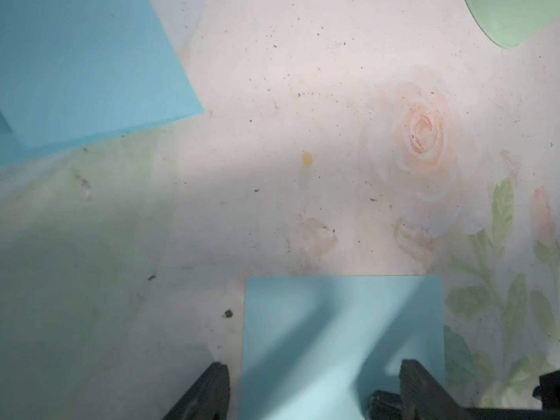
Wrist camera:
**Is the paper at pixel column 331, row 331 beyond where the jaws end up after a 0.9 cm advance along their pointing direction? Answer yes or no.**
yes

